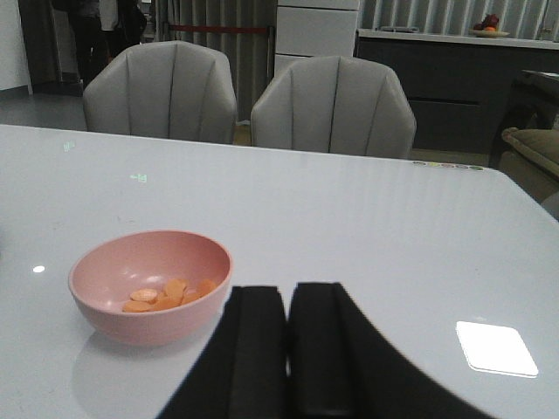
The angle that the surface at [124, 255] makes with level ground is 58 degrees.
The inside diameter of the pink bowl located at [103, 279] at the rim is 124 mm.
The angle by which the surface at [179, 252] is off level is 65 degrees.
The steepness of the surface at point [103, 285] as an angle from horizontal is 62 degrees.
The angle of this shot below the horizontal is 25 degrees.
